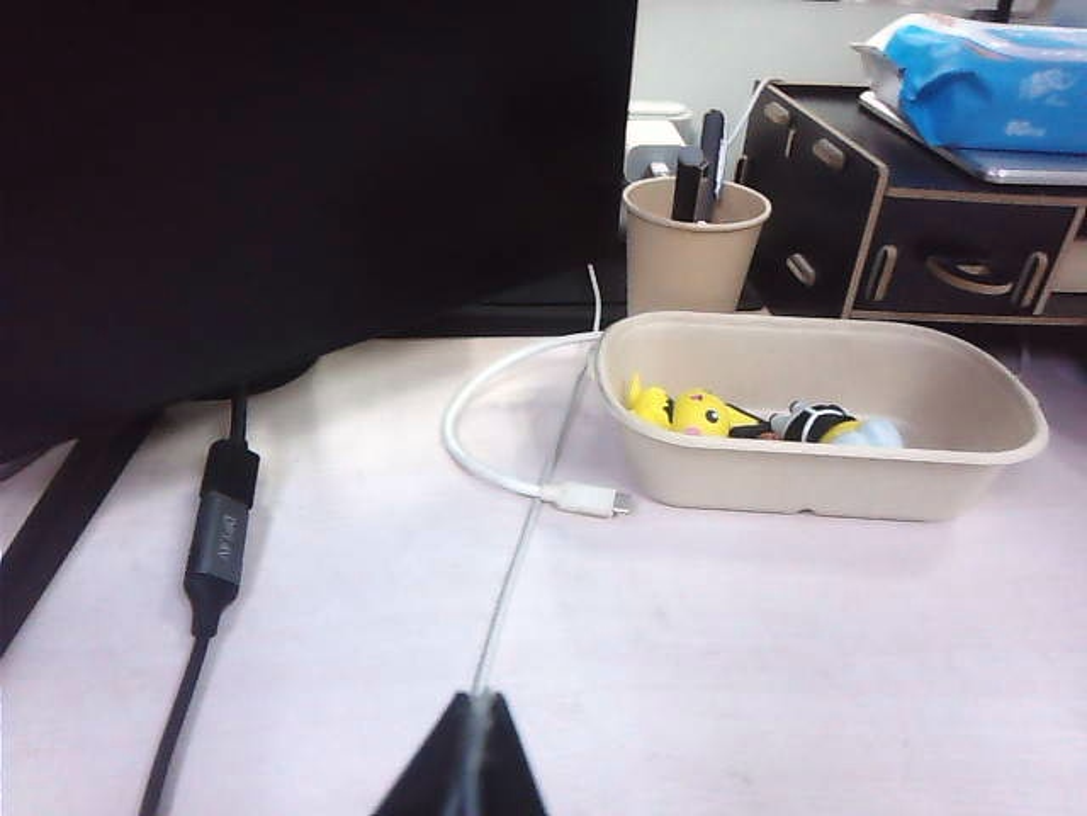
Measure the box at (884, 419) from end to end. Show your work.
True size ≈ 17.4 cm
Edges: (606, 404), (1047, 429)
Apparent size = √((1047 − 606)² + (429 − 404)²) = 442 px
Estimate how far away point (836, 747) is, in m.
0.243
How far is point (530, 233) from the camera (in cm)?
38.6
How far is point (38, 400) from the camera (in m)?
0.274
